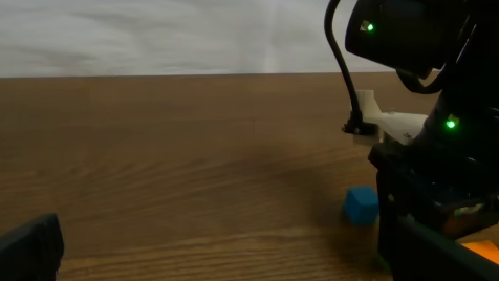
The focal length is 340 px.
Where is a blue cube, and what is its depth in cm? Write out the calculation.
Location: (362, 209)
Edges: (359, 186), (363, 225)
Span in the image = sqrt((363 - 359)^2 + (225 - 186)^2) = 39 px
Actual span ≈ 3.9 cm
Distance from the camera = focal length * actual span / span in the image = 340 * 3.9 / 39 = 34.0 cm
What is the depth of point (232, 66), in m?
0.67
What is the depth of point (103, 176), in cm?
37.9
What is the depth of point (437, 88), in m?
0.23
